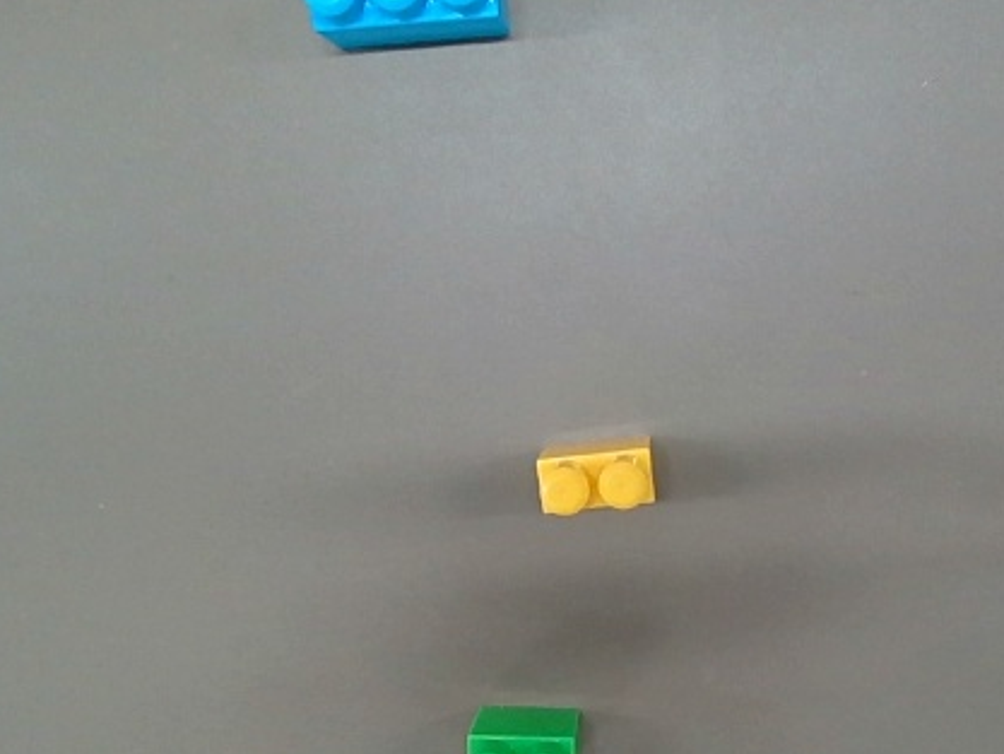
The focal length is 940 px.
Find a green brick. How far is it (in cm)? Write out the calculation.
Pixel: (518, 743)
Endpoints: (467, 748), (576, 753)
Size in the image = sqrt((576 - 467)^2 + (753 - 748)^2) = 109 px
Actual size ≈ 6.4 cm
Depth = focal length * actual size / size in the image = 940 * 6.4 / 109 = 55.2 cm
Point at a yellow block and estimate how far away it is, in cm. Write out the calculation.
Pixel: (610, 473)
Endpoints: (541, 482), (651, 471)
Size in the image = sqrt((651 - 541)^2 + (482 - 471)^2) = 111 px
Actual size ≈ 6.0 cm
Depth = focal length * actual size / size in the image = 940 * 6.0 / 111 = 50.8 cm
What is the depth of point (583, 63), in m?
0.50
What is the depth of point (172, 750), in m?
0.59
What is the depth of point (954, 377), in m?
0.54
